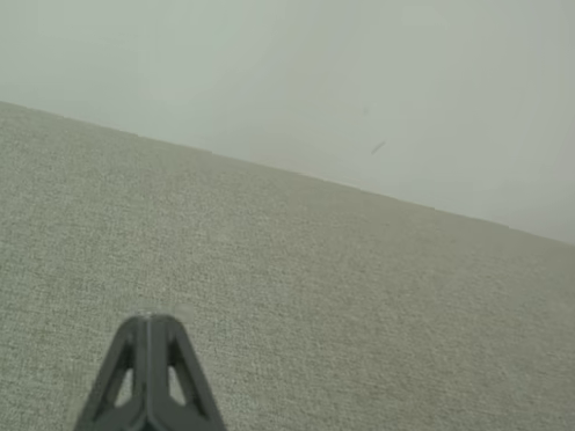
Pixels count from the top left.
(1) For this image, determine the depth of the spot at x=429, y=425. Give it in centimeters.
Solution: 26.2 cm
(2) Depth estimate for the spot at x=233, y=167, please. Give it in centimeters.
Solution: 45.4 cm
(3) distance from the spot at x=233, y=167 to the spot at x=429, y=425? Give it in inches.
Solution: 10.0 in
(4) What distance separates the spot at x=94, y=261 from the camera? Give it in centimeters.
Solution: 26.4 cm
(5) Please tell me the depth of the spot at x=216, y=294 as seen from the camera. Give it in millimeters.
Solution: 277 mm
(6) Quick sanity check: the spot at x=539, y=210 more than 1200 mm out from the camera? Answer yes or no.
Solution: no
